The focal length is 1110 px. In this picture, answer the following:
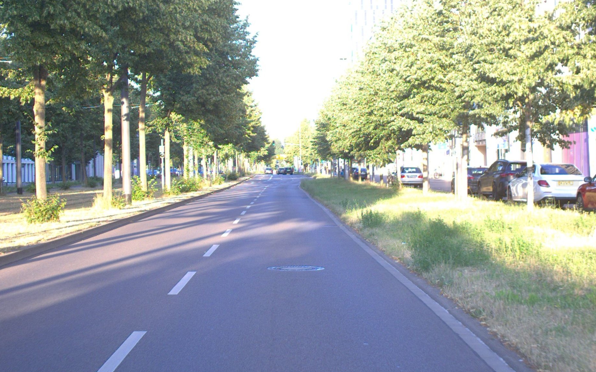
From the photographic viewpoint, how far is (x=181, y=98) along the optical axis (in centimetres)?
5457

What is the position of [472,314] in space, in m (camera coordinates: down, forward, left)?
(1.28, 11.10, -1.75)

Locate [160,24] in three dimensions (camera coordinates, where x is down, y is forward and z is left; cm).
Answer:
(-416, 2852, 355)

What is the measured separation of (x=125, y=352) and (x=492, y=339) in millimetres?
3191

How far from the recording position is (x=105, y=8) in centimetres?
2511

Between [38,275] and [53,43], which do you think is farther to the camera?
[53,43]

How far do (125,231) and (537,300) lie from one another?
17.2 meters

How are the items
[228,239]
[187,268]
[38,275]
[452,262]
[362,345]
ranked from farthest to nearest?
[228,239]
[187,268]
[38,275]
[452,262]
[362,345]

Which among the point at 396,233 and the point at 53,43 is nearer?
the point at 396,233

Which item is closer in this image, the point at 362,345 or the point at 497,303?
the point at 362,345

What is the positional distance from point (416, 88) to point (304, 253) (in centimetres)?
1882

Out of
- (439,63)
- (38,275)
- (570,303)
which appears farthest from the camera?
(439,63)

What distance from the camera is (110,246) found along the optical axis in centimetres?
2203

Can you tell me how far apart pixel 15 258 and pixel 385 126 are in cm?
4105

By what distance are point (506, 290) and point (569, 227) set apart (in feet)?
32.1

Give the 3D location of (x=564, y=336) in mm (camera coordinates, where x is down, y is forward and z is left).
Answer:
(1216, 9011, -2169)

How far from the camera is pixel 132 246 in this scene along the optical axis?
22094 mm

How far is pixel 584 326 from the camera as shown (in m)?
9.32

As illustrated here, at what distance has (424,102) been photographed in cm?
3826

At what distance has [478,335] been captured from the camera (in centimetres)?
1002

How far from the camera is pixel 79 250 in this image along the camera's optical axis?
20.9 m

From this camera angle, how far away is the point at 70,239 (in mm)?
22360

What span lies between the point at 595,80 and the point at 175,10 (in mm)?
14980
